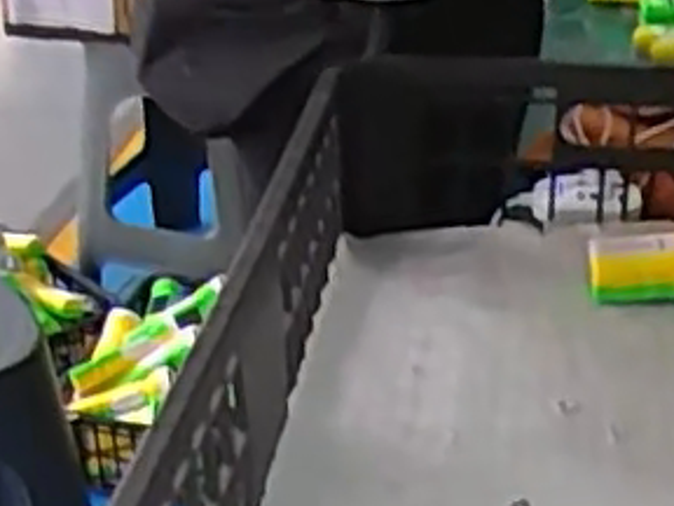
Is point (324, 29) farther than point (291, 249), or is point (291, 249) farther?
point (324, 29)

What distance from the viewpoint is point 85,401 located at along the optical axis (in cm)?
192.6

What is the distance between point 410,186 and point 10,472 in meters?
0.589

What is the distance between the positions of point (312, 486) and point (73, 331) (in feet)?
5.001

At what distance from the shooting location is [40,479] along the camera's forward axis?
1.300 meters

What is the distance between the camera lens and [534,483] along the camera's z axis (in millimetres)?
713

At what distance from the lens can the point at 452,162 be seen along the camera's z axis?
947mm

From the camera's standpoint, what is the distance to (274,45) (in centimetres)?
98.1

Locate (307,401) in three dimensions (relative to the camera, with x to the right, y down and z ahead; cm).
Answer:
(-1.7, 8.5, 77.5)

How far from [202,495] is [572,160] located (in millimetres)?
452

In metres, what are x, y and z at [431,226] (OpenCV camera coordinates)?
(0.067, -0.019, 0.966)

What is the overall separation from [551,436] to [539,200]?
253 millimetres

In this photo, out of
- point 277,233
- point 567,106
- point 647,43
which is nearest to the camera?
point 277,233

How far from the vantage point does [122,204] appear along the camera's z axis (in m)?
2.485

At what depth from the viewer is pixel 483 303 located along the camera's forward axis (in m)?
0.882

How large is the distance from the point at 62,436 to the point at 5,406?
6.3cm

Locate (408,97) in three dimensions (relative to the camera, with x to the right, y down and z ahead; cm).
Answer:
(4.7, -10.3, 91.5)

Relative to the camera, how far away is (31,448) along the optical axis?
4.317 feet

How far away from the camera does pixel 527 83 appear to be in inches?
36.60

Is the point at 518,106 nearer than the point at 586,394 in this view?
No

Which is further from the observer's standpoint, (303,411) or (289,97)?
(289,97)

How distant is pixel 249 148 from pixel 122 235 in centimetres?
156.6

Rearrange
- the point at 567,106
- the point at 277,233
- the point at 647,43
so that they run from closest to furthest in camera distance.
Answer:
the point at 277,233 < the point at 567,106 < the point at 647,43
